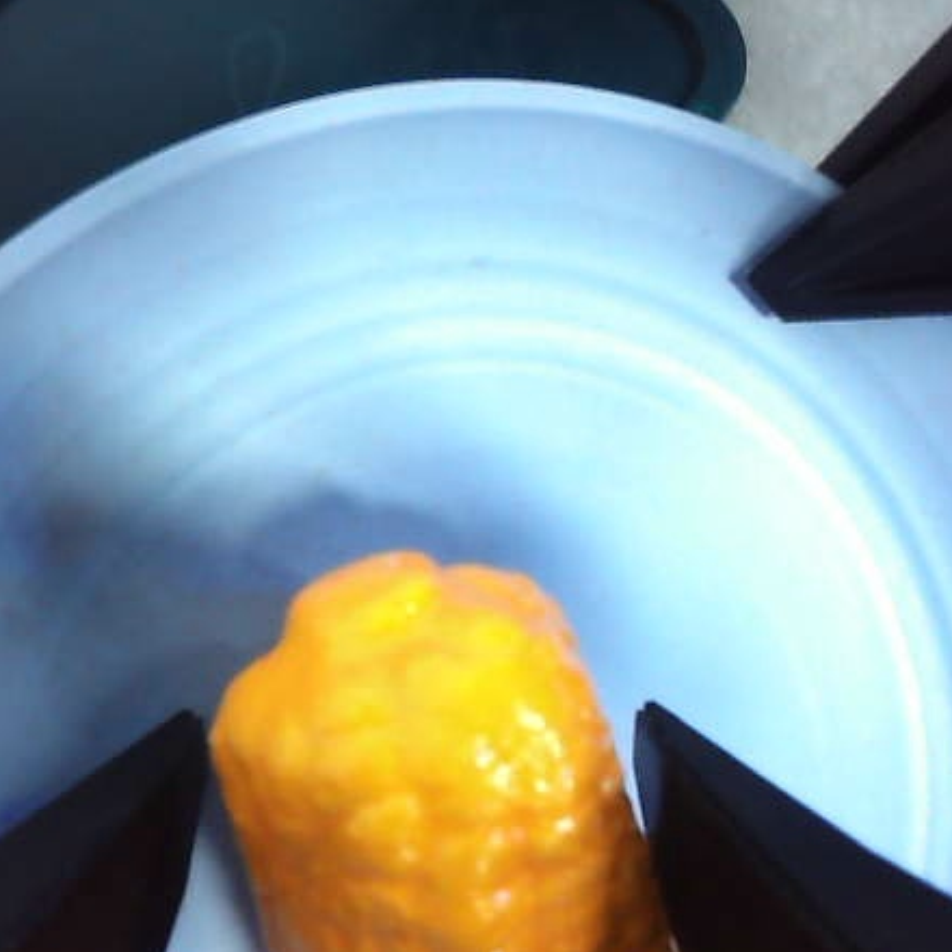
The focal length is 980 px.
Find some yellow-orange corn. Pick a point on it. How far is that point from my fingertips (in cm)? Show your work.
Where the fingertips would meet: at (431, 735), depth ≈ 12.3 cm
Yellow-orange corn: at (440, 812), depth ≈ 10.0 cm
Forward = object depth - fingertip depth = 10.0 - 12.3 = -2.3 cm
Right of the fingertips ≈ 0.1 cm
Down from the fingertips ≈ 0.2 cm
Distance = √(forward² + right² + down²) = √((-2.3)² + 0.1² + 0.2²) = 2.3 cm
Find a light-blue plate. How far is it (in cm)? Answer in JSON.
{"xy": [580, 368], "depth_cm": 14.9}
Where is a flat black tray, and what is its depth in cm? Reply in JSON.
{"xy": [148, 87], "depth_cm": 24.1}
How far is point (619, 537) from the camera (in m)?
0.153
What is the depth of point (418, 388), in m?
0.145
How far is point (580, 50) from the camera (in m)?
0.265
